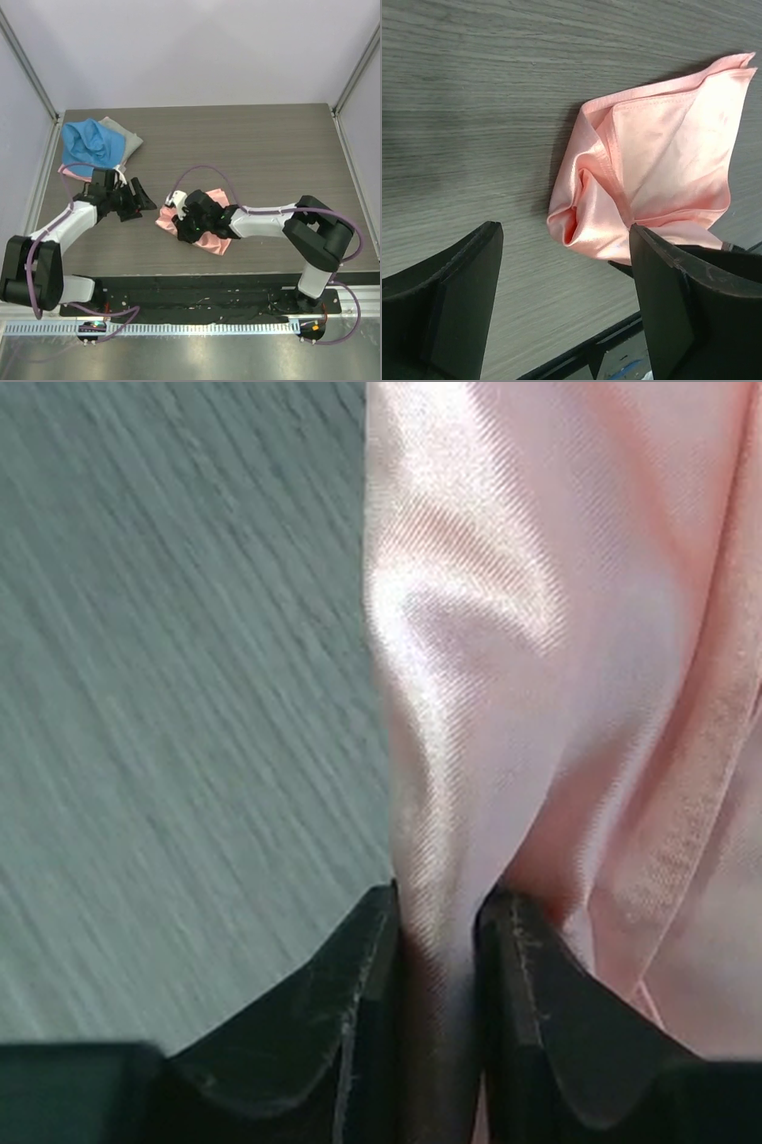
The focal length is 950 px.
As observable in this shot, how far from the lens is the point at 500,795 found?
0.383ft

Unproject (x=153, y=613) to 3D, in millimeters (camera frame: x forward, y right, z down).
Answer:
(171, -39, -26)

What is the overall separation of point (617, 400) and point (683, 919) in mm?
76

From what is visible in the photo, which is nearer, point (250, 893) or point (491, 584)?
point (491, 584)

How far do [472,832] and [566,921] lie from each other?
2.8 cm

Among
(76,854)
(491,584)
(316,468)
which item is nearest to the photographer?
(491,584)

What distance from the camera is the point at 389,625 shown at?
0.398ft

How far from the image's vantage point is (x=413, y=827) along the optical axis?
0.394 feet

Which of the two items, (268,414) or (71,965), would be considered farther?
(71,965)

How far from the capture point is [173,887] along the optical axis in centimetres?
17.4

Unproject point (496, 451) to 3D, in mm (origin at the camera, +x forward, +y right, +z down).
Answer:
(113, 14, -37)

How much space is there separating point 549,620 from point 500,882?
0.04m

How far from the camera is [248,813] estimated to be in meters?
0.17

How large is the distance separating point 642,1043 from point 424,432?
76 millimetres

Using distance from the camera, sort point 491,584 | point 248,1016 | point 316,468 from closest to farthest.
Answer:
point 248,1016, point 491,584, point 316,468

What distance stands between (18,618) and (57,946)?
6.1cm

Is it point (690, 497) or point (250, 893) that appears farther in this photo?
point (250, 893)

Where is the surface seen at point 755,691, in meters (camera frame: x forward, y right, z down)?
(0.135, 0.055, -0.011)

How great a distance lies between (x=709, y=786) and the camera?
13.9 centimetres

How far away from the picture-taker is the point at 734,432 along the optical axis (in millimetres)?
128

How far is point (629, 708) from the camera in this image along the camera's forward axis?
127 mm

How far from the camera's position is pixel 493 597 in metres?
0.12

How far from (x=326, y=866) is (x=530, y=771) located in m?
0.06
